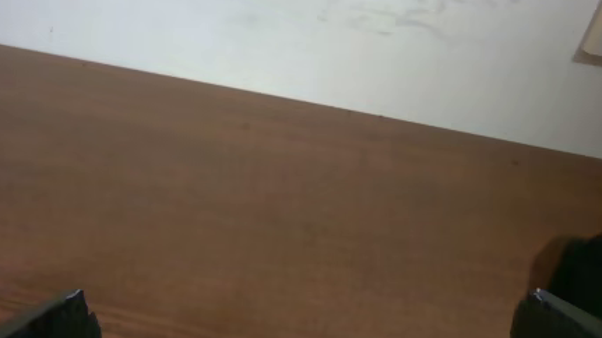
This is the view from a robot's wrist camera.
Operator: Give an estimate of the distance between the point at x=192, y=225 and the point at x=178, y=151. Use inches. Just the number.
Robot: 4.5
Operator: Compare the depth of the point at x=214, y=264 and the point at x=178, y=151; which is closer to the camera?
Robot: point at x=214, y=264
Operator: what depth is the point at x=458, y=173 at
Use inches. Just the number.
Robot: 20.7
